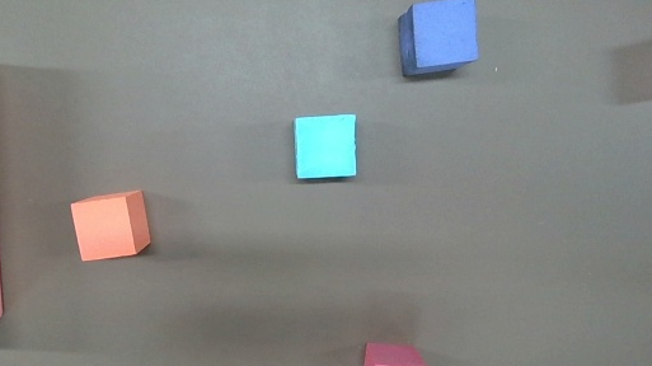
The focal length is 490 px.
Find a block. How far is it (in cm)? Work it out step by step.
Location: (111, 226)
Endpoints: (76, 232), (146, 220)
Size in the image = √((146 − 76)² + (232 − 220)²) = 71 px
Physical size ≈ 7.6 cm
Distance from the camera = focal length × physical size ÷ size in the image = 490 × 7.6 ÷ 71 = 52.5 cm
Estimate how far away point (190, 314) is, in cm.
59.2
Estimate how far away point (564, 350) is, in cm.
58.6
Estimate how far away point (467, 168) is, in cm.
54.6
